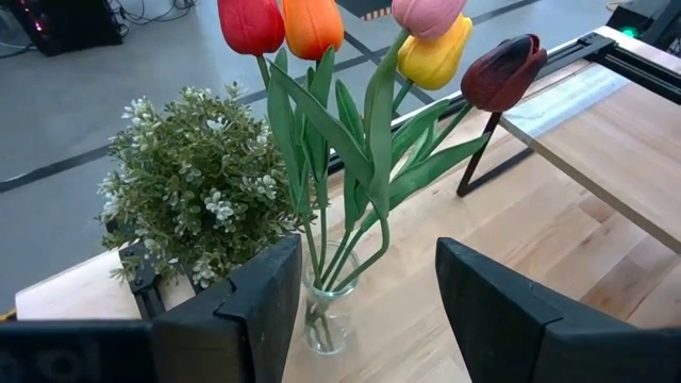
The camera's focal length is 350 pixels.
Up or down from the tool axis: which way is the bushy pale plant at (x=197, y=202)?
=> down
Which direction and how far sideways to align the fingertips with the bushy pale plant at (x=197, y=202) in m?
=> left 0.123 m
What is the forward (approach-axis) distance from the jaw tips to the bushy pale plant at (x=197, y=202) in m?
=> 0.150 m
